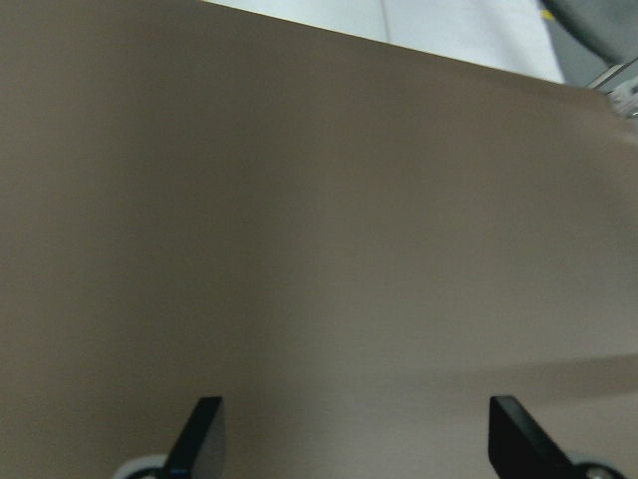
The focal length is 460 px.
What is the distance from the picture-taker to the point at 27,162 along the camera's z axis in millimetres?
301

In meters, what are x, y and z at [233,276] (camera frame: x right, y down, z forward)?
(-0.061, 0.028, 0.325)

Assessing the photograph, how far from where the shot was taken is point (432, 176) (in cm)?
44.4

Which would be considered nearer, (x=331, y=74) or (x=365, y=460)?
(x=365, y=460)

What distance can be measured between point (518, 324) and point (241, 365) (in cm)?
24.4

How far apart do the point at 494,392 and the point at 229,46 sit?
0.358 metres

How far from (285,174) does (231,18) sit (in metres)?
0.156

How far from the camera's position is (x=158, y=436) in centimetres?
27.1

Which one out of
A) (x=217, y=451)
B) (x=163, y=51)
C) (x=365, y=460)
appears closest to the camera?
(x=217, y=451)

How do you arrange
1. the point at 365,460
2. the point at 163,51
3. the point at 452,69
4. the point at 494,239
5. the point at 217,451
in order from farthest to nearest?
the point at 452,69, the point at 494,239, the point at 163,51, the point at 365,460, the point at 217,451

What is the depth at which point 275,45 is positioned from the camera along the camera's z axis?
0.420 metres

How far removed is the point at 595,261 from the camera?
0.462 meters

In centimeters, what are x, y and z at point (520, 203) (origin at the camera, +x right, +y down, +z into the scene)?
(20.2, -3.5, 46.5)

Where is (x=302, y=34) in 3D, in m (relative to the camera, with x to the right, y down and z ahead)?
(-0.017, -0.196, 0.444)

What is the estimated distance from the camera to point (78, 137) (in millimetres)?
316

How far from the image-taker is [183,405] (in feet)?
0.926

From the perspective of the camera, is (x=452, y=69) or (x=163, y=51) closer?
(x=163, y=51)

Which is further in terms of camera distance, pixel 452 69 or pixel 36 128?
pixel 452 69

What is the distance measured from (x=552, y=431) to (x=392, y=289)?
0.164 metres

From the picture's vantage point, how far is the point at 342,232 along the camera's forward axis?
382 millimetres

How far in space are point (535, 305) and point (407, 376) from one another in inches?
6.02

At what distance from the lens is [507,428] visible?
0.419 ft

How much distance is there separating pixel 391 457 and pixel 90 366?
0.666ft
